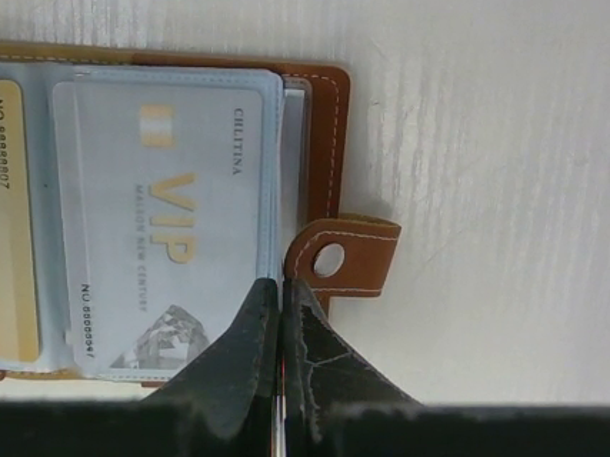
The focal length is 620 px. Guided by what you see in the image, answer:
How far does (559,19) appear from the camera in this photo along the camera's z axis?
0.16m

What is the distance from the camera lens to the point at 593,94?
0.17 metres

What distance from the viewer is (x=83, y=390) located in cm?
19.8

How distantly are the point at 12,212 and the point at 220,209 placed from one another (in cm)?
5.8

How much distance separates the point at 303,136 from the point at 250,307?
0.213 feet

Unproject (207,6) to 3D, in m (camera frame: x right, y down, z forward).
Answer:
(-0.026, -0.058, 0.161)

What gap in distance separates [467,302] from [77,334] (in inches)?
4.64

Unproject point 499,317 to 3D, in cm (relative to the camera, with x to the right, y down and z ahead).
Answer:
(6.0, 2.7, 19.2)

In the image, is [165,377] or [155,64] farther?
[165,377]

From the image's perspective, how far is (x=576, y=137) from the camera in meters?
0.17

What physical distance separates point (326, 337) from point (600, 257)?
0.12 meters

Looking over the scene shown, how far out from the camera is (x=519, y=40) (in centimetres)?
16.4

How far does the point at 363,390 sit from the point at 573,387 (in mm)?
146

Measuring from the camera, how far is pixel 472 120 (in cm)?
17.2

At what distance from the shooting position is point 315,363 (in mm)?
91

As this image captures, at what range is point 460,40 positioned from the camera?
0.16 m

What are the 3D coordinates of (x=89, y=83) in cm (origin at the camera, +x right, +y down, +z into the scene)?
(-5.7, -3.8, 16.0)

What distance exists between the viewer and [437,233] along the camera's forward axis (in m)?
0.18

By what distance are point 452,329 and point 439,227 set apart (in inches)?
1.34

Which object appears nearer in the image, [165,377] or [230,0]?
[230,0]

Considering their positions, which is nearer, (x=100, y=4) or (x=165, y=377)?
(x=100, y=4)
